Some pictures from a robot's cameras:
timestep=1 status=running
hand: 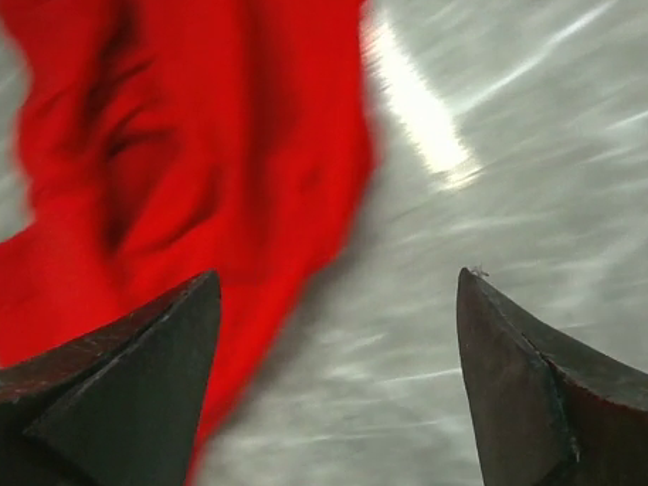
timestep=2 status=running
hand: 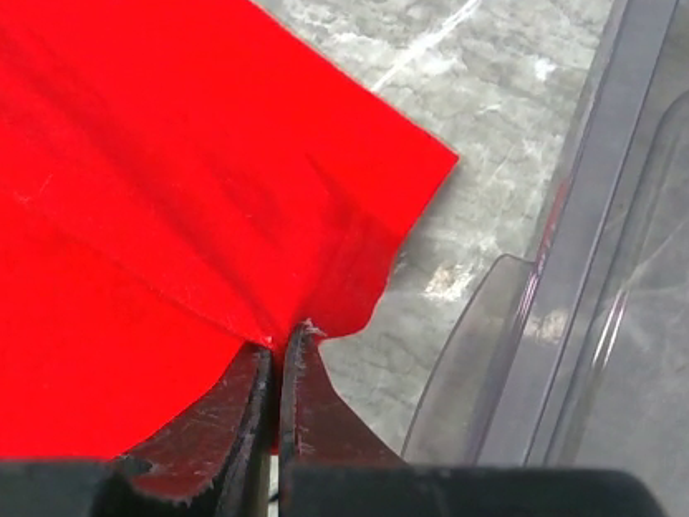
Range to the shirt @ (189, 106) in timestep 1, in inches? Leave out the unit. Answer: 11.8
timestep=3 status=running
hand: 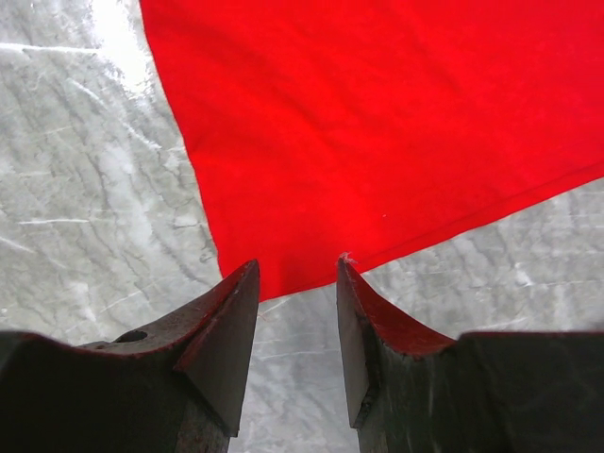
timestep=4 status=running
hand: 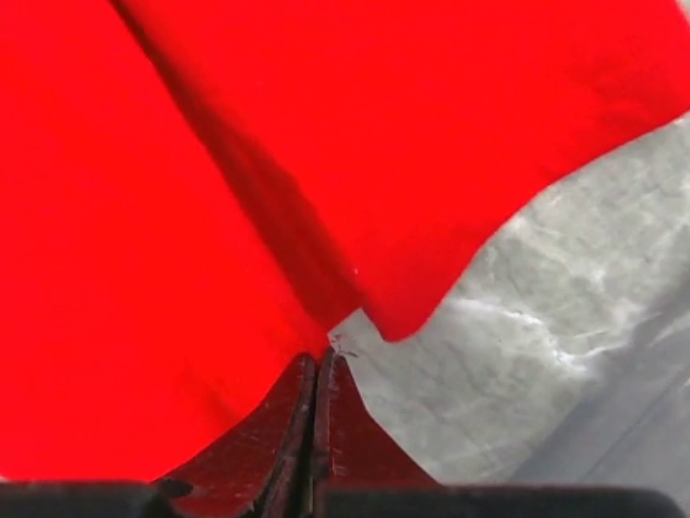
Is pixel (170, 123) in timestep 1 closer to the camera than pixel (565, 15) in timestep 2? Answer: Nope.
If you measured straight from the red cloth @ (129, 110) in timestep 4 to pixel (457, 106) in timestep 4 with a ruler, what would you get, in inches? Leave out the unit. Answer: 3.1
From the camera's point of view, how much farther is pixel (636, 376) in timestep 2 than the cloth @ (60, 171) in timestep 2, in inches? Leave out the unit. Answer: 1.4
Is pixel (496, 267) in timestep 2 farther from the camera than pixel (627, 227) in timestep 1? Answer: Nope.
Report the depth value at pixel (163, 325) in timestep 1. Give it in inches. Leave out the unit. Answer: 4.3
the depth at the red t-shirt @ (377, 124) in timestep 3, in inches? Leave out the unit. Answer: 7.0
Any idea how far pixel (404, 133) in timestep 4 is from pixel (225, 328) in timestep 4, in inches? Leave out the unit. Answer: 2.7
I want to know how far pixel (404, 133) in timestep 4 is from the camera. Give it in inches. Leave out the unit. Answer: 6.6
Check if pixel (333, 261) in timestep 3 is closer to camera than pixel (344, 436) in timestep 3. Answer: Yep.
